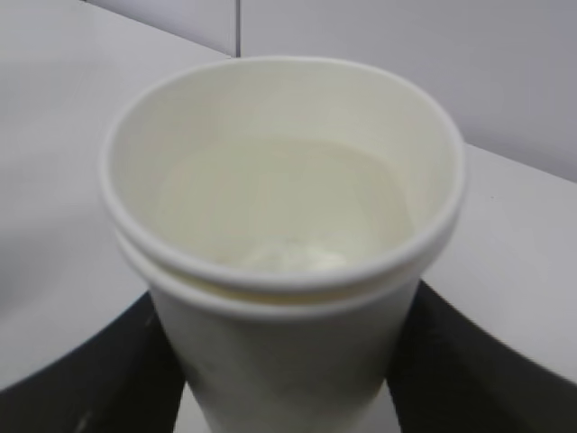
Query: Give the depth of the spot at 252,87 relative to the camera.
Options: 103 mm | 36 mm | 61 mm | 21 mm
Result: 103 mm
Query: how far away is the spot at 134,405 from the spot at 374,358
Options: 67 mm | 45 mm | 101 mm | 151 mm
Result: 45 mm
Query: How far from the camera would you say the spot at 498,144 is?
Options: 490 mm | 751 mm | 1151 mm | 319 mm
Result: 319 mm
Query: Need depth of the spot at 113,341 from the camera.
Options: 122 mm | 80 mm | 184 mm | 53 mm
Result: 80 mm
Query: Would the spot at 374,358 be farther from the viewpoint than the spot at 479,60?
Options: Yes | No
Result: No
